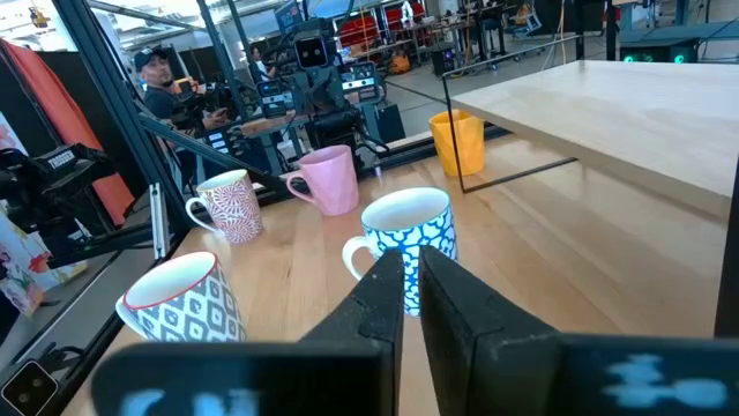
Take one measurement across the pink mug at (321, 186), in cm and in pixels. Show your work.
True size ≈ 11.3 cm
Edge pixels: (315, 151), (327, 215)
Size in pixels = sqrt((327 - 315)^2 + (215 - 151)^2) = 65 px
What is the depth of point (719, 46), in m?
2.679
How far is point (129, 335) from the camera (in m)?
0.472
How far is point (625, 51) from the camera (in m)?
3.010
